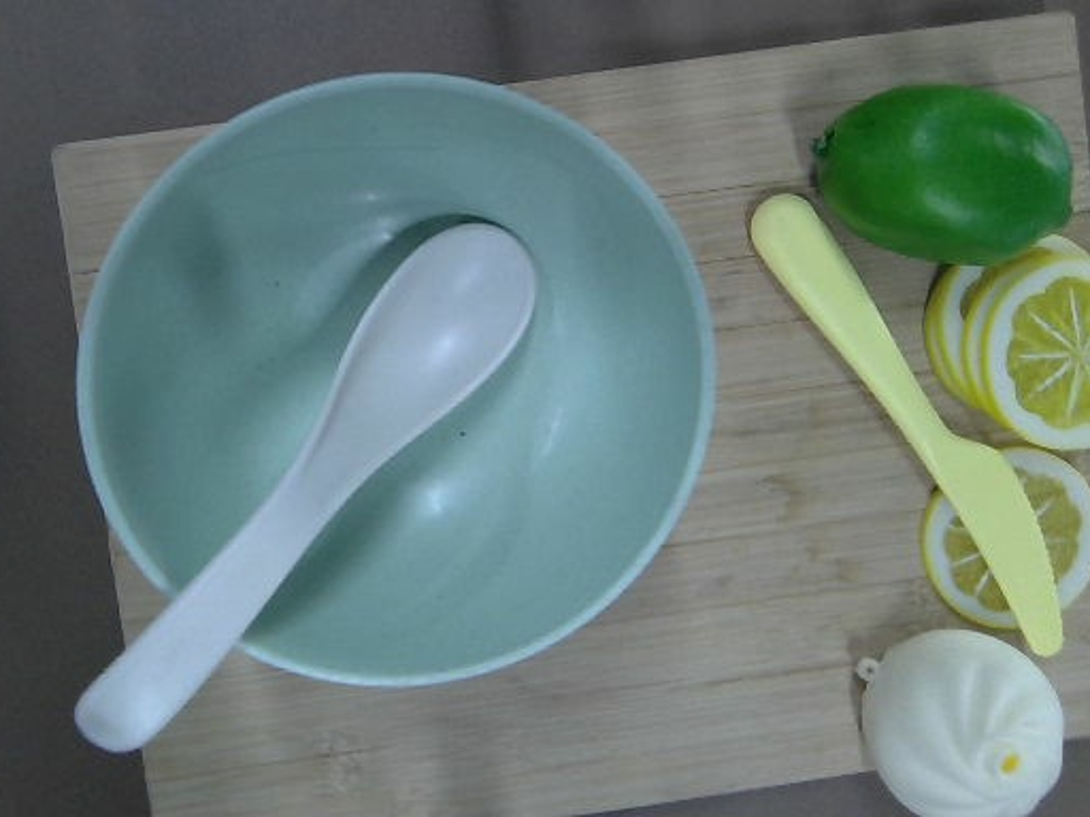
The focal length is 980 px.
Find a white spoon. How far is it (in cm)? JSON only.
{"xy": [450, 315], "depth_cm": 24.6}
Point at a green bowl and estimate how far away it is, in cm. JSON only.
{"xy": [497, 535], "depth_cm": 25.4}
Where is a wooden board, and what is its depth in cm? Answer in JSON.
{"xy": [709, 684], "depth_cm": 32.2}
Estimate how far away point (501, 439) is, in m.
0.263
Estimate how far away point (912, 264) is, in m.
0.318
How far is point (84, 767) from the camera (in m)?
0.329
